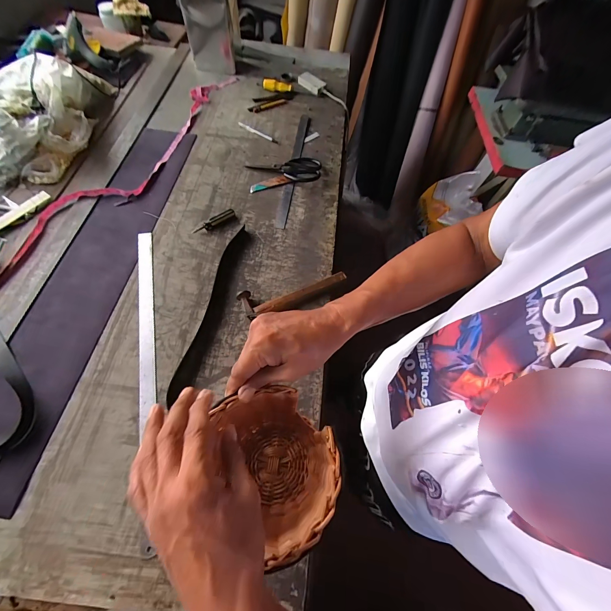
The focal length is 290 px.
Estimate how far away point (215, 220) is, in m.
0.72
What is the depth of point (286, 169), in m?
0.82
